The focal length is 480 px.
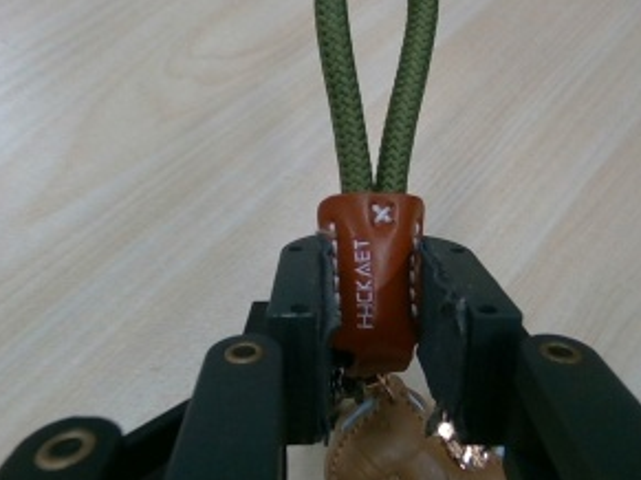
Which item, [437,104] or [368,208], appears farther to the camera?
[437,104]

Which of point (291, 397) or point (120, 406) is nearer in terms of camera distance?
point (291, 397)

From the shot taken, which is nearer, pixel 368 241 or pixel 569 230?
pixel 368 241

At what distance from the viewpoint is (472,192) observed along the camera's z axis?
0.553ft

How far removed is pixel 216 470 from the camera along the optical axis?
1.95 inches

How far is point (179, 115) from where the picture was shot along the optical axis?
0.18 metres

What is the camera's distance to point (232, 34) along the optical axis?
0.651ft

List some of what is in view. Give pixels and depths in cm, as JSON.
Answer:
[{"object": "tan leather charm", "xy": [386, 463], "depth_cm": 9.3}]

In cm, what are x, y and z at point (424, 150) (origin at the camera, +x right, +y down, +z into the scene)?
(3.8, -3.3, 17.6)

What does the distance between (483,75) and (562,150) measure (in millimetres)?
44

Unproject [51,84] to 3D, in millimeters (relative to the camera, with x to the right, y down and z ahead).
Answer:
(-104, -60, 188)

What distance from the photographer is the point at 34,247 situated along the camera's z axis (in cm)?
16.0

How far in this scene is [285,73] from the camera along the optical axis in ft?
0.62

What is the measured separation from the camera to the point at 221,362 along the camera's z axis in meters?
0.07

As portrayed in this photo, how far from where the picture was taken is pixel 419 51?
0.312 feet

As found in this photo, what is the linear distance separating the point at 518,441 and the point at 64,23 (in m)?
0.22

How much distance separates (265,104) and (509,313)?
0.14 m

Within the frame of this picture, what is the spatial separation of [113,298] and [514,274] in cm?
13.0
